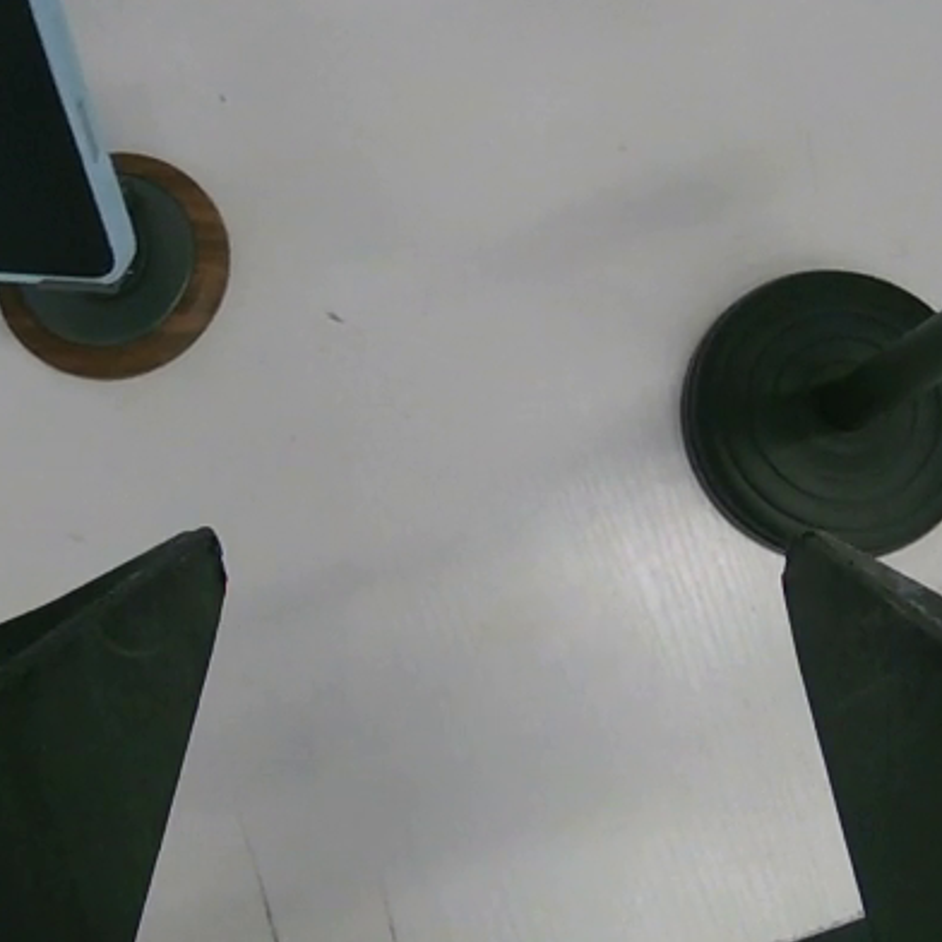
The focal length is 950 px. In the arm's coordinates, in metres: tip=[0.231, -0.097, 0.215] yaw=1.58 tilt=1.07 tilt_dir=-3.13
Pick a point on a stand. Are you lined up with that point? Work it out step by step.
Stand: at (830, 390)
Spot straight below the gripper: (513, 590)
Error right in the image ≈ 0.113 m
Error up in the image ≈ 0.069 m
Image right, in the arm's axes = (cos(yaw), sin(yaw)) = (cos(1.58), sin(1.58)) = (-0.009, 1.000)
Image up, in the arm's axes = (-sin(yaw), cos(yaw)) = (-1.000, -0.009)
Move = error right × image right + error up × image up = 0.113 × (-0.009, 1.000) + 0.069 × (-1.000, -0.009) = (-0.070, 0.112) m
Goal = tip + move = (0.231, -0.097) + (-0.070, 0.112) = (0.161, 0.015) m
Length of the move = √((-0.070)² + 0.112²) = 0.132 m
Lined up (within 0.02 m)? 0.132 ≥ 0.02, so no
